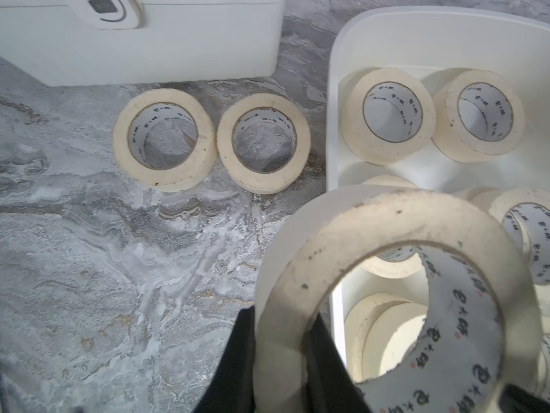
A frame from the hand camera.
- How far off is the spot at pixel (161, 247) from the spot at pixel (34, 376) in inches? A rough figure will do. Leave out the unit.
= 7
- Would you say the spot at pixel (34, 376) sits under 20 inches away from the camera?
= Yes.
- If I'm looking through this camera, how far away is the spot at pixel (375, 21) in inches? A rough figure will do. Leave out the unit.
= 10
- Camera-to-spot at pixel (331, 255) range in inches? A rough figure will do. Leave out the unit.
= 3
- Where along the depth axis is the spot at pixel (161, 247), counting from the camera in inches? A rough figure will do. Leave out the unit.
= 12
- How far from the camera would you say the spot at pixel (47, 105) is in inches? A rough figure will do. Leave out the unit.
= 12
